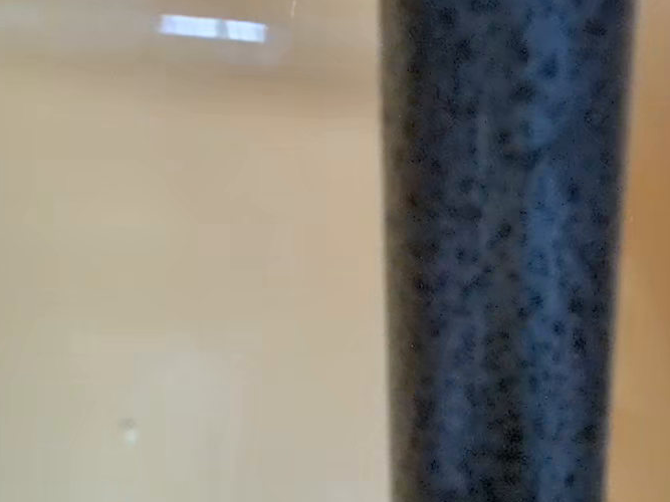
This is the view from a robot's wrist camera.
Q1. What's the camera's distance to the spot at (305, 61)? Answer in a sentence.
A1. Looking through the camera, the spot at (305, 61) is about 16.1 centimeters away.

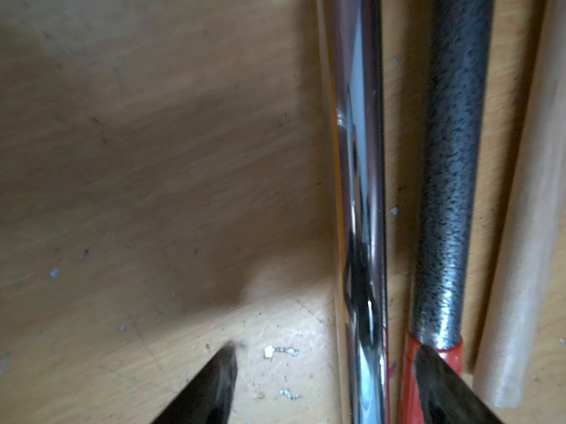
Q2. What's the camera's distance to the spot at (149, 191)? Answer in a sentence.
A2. Looking through the camera, the spot at (149, 191) is about 10.2 centimeters away.

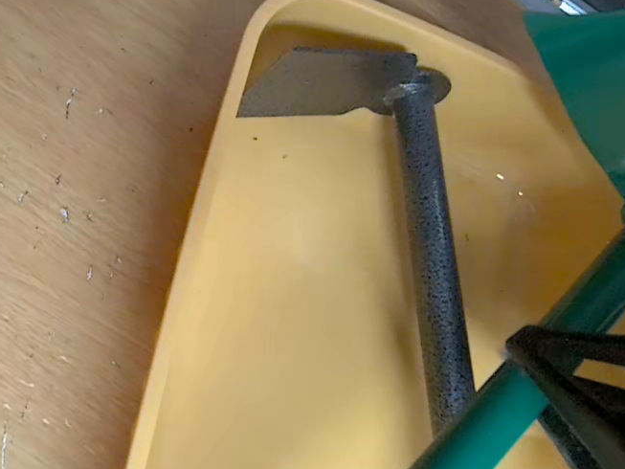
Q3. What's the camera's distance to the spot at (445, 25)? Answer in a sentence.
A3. Looking through the camera, the spot at (445, 25) is about 49.4 centimeters away.

